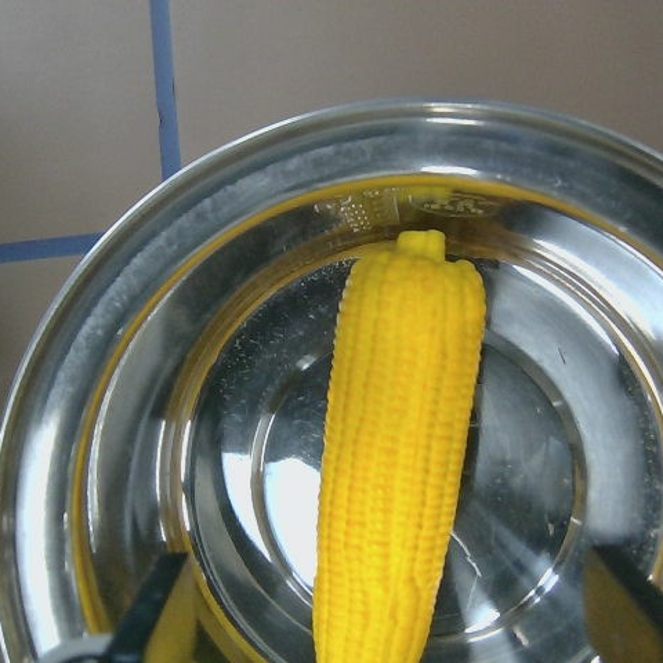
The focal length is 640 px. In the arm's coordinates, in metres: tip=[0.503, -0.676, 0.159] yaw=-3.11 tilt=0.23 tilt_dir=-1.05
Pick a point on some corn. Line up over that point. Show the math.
Corn: pixel (412, 304)
Going straight down, the gripper lands at: (393, 517)
Offset right in the image ≈ 0.008 m
Offset up in the image ≈ 0.073 m
Image right, in the arm's axes = (cos(yaw), sin(yaw)) = (cos(-3.11), sin(-3.11)) = (-1.000, -0.032)
Image up, in the arm's axes = (-sin(yaw), cos(yaw)) = (0.032, -1.000)
Move = offset right · image right + offset up · image up = 0.008 · (-1.000, -0.032) + 0.073 · (0.032, -1.000) = (-0.006, -0.073) m
Goal = tip + move = (0.503, -0.676) + (-0.006, -0.073) = (0.497, -0.749) m
Length of the move = √((-0.006)² + (-0.073)²) = 0.073 m
Lined up before moving (within 0.02 m)? 0.073 ≥ 0.02, so no
